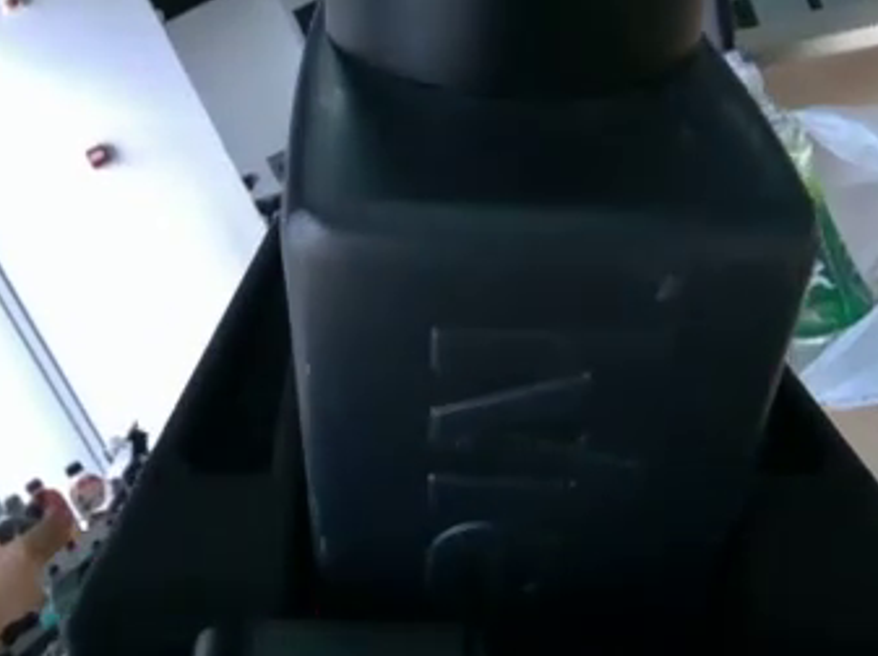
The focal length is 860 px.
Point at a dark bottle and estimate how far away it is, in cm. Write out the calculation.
Pixel: (551, 219)
Edge pixels: (288, 196), (812, 212)
Span in pixels = sqrt((812 - 288)**2 + (212 - 196)**2) = 524 px
Actual span ~ 3.5 cm
Distance from the camera = focal length * actual span / span in pixels = 860 * 3.5 / 524 = 5.7 cm
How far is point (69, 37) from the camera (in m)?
3.511
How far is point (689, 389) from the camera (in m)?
0.062
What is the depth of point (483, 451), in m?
0.065
